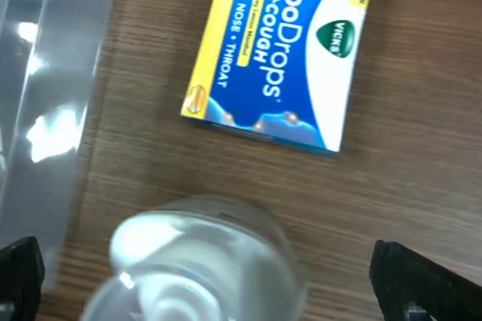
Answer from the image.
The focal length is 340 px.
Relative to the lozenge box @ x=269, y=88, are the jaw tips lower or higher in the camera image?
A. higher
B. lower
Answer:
B
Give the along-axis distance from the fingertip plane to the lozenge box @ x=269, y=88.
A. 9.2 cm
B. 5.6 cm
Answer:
A
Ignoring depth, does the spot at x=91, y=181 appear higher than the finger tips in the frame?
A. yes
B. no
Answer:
A
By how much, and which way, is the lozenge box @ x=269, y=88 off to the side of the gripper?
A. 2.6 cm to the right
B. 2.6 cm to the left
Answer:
A
